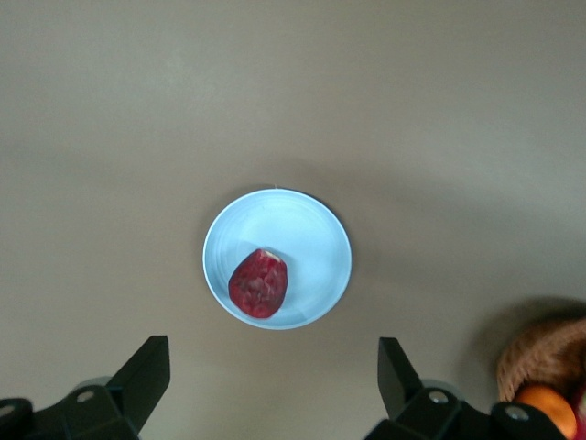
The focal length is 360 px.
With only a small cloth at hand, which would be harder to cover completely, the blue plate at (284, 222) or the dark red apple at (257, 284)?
the blue plate
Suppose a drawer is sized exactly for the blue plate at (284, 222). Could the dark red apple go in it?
yes
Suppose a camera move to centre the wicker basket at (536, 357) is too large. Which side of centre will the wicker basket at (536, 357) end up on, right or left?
left
